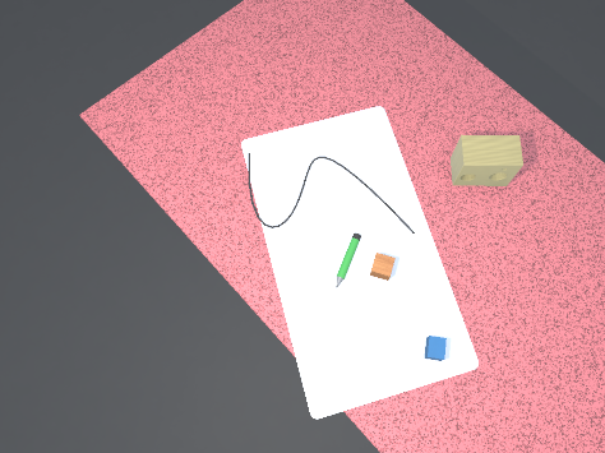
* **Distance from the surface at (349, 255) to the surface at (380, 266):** 74 mm
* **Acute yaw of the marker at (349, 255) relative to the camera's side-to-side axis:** 67°
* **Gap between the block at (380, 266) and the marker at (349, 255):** 43 mm
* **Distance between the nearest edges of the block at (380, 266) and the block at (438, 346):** 139 mm
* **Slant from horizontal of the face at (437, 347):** 0°
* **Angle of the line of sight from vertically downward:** 20°
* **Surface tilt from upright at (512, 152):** 90°
